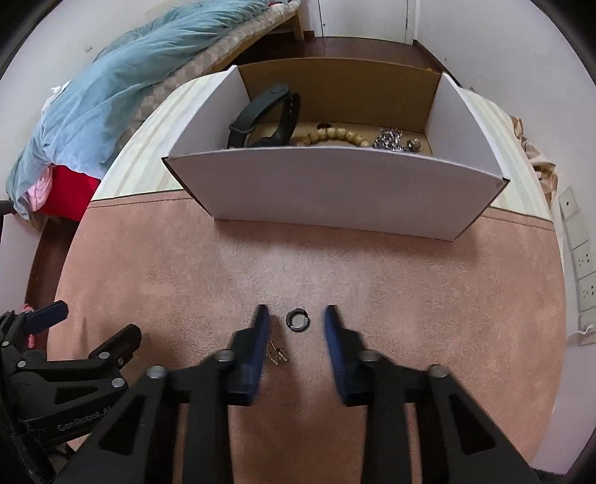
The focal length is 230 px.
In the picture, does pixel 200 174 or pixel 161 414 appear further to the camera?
pixel 200 174

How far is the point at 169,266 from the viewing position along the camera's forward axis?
157 mm

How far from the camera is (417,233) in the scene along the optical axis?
13.6 centimetres

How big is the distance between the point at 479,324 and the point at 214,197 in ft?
0.631

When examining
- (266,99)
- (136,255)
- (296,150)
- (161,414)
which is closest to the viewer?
(161,414)

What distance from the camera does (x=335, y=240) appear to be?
14.7 cm

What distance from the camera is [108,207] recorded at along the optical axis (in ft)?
0.662

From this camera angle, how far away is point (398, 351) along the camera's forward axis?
115 mm

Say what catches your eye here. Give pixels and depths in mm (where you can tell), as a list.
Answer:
- pink bench [428,298]: 124 mm
- box [335,193]: 114 mm
- dark ring [297,318]

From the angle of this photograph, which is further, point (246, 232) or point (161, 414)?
point (246, 232)

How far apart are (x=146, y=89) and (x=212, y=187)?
0.424 meters

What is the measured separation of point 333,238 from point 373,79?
13.7cm

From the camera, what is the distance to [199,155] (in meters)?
0.097

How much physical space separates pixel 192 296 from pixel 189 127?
11.1 centimetres

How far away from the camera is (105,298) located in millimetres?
156

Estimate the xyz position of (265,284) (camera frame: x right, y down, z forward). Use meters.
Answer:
(-0.019, 0.020, 0.142)

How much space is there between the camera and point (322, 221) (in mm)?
145

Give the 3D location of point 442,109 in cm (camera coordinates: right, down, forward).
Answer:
(11.6, -11.4, 12.8)
